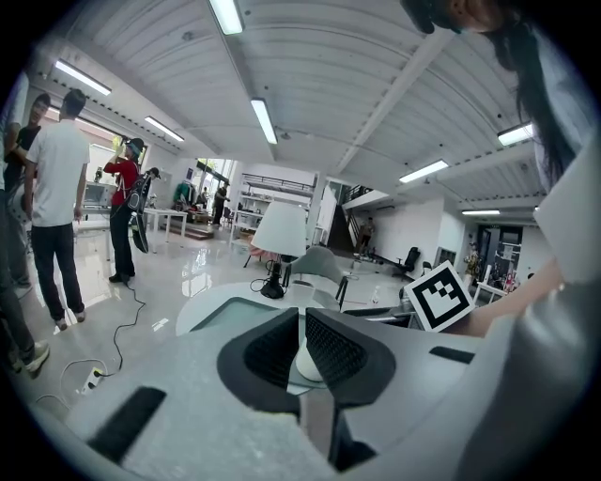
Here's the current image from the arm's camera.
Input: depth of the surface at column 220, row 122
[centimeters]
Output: Estimated at 225.6 cm.
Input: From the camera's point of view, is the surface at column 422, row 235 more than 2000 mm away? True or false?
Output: True.
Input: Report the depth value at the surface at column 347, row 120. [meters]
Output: The surface at column 347, row 120 sits about 1.921 m away.
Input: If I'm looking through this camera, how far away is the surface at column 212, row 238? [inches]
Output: 153.1 in, roughly.
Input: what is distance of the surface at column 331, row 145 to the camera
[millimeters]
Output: About 2730 mm.
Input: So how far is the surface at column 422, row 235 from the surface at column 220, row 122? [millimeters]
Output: About 6243 mm.
